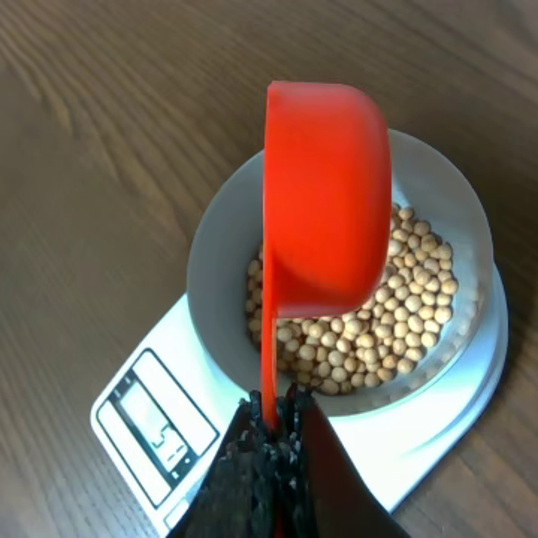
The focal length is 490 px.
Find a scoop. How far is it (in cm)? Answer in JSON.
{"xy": [326, 174], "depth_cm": 10.4}
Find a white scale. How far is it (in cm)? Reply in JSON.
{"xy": [168, 402], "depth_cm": 26.3}
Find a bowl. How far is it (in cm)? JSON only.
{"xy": [429, 184], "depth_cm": 19.6}
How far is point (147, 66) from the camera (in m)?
0.382
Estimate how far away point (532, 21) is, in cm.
27.6
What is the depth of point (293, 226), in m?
0.103
